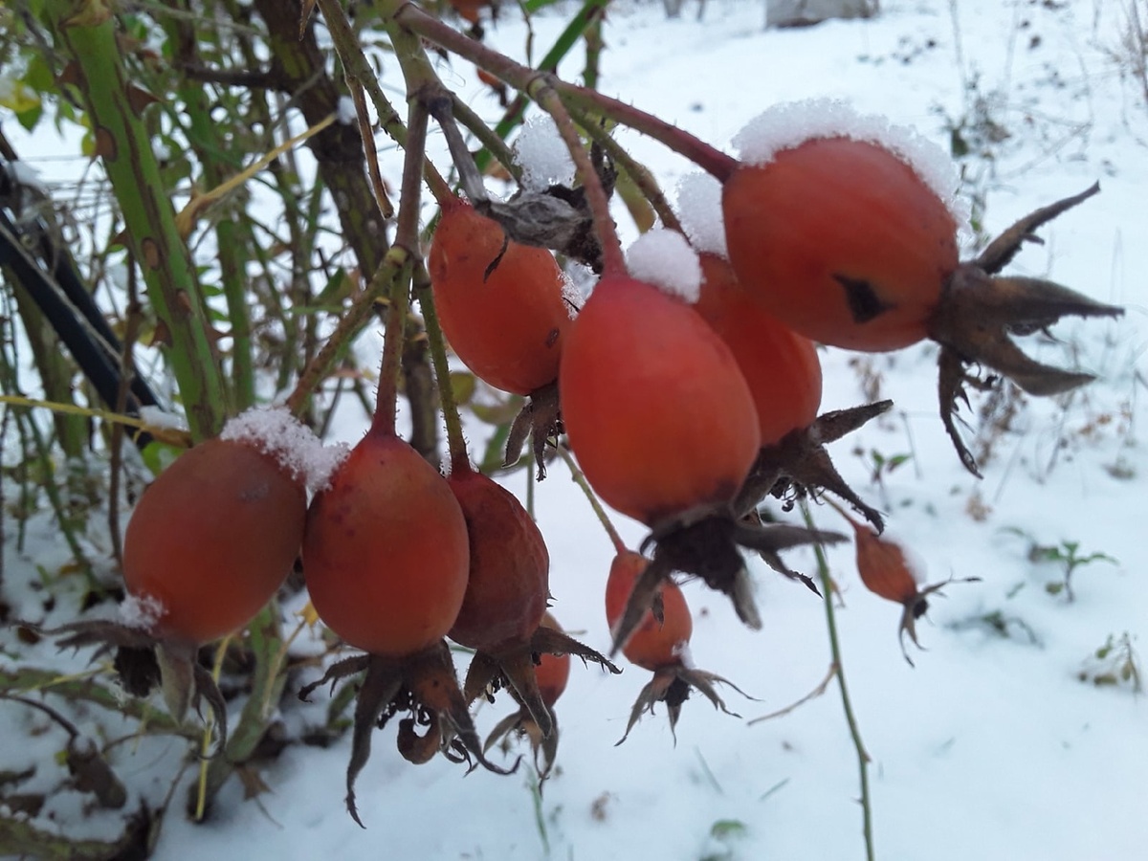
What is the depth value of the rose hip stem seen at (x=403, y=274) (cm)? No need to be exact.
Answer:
11 centimetres
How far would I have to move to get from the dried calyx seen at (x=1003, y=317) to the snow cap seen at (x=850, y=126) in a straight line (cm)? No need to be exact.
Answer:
2 centimetres
